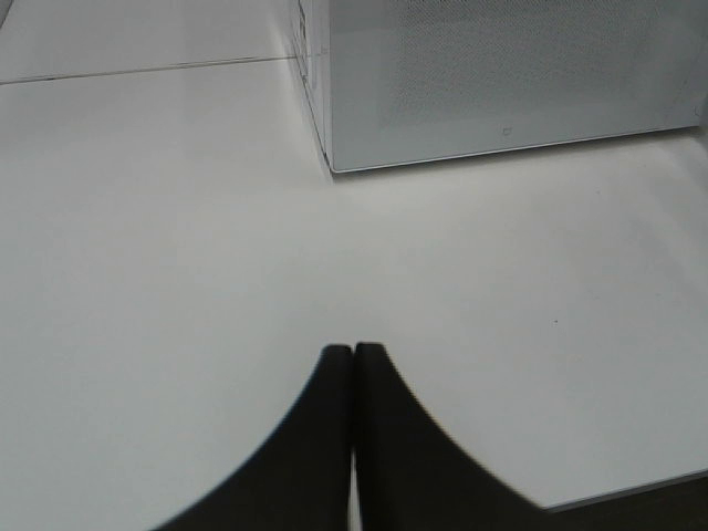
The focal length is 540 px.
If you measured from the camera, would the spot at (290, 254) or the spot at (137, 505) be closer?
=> The spot at (137, 505) is closest.
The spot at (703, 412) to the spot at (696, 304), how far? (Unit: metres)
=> Best guess: 0.091 m.
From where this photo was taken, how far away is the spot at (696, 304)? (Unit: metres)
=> About 0.421 m from the camera.
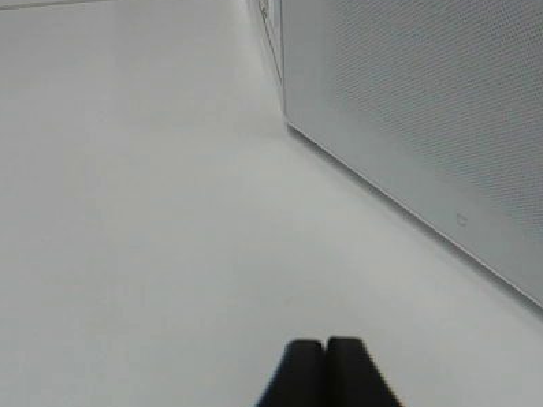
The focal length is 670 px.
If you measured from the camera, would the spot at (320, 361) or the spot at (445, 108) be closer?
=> The spot at (320, 361) is closest.
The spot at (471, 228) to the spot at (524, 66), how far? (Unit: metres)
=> Best guess: 0.123 m.
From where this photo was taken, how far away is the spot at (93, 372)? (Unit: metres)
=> About 0.390 m from the camera.
